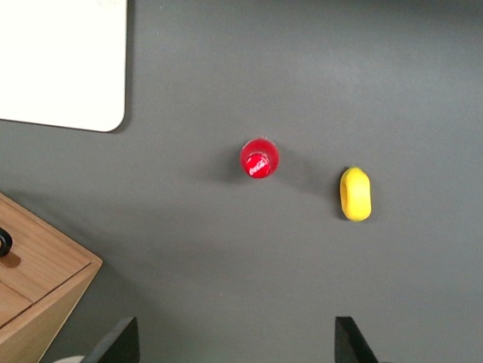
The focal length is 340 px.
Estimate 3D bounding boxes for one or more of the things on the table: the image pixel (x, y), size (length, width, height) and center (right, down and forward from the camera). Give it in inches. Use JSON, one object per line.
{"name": "red bottle", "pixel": [259, 158], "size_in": [1.8, 1.6, 7.1], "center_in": [1.1, -1.5, 17.9]}
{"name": "yellow object", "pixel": [355, 184], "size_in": [3.1, 1.6, 2.0], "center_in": [6.9, 0.7, 20.5]}

